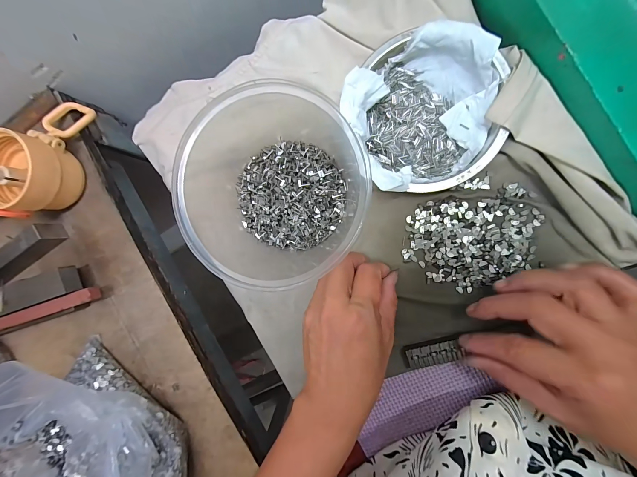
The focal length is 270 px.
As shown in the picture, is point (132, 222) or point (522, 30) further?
point (132, 222)

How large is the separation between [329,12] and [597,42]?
0.198m

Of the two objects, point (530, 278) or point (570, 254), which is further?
point (570, 254)

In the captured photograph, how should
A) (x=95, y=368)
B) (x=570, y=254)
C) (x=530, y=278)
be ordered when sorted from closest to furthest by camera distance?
(x=530, y=278) → (x=570, y=254) → (x=95, y=368)

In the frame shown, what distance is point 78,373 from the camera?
250 mm

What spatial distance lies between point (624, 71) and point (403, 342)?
0.241 meters

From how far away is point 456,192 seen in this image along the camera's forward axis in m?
0.229

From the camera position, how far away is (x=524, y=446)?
18.8 centimetres

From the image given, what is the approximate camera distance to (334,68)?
245 millimetres

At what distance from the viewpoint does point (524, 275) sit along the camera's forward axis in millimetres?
188

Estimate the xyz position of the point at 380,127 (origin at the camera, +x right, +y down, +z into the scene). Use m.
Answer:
(0.055, -0.098, 0.239)

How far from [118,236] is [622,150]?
1.302 ft

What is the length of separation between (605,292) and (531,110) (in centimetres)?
13.1

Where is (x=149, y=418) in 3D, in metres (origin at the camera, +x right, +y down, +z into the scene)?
(-0.149, 0.159, 0.240)

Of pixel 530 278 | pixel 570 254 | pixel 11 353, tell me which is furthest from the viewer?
pixel 11 353

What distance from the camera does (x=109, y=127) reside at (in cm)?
29.9

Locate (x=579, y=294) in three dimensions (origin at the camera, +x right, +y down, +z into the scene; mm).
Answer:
(159, 34, 165)

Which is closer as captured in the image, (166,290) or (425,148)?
(425,148)

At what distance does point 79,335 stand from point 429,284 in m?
0.345

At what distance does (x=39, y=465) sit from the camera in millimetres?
243

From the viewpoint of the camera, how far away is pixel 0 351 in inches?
10.95

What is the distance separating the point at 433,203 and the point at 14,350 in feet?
1.479

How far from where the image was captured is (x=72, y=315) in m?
0.269
